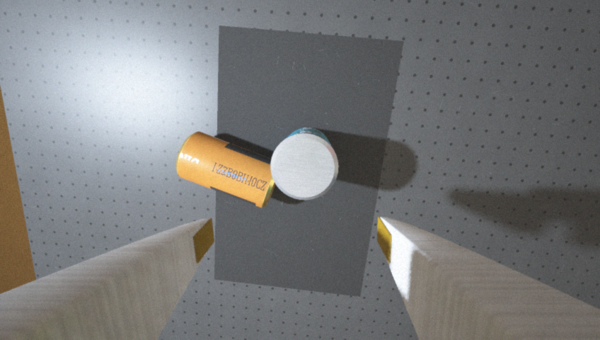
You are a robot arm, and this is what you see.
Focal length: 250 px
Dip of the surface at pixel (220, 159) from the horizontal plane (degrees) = 30
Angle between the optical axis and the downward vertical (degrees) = 13
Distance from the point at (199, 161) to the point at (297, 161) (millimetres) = 135
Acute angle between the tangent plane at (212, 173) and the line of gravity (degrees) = 87
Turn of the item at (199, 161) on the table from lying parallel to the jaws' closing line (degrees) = 22
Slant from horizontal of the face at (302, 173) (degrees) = 0
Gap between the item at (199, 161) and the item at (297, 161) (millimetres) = 5
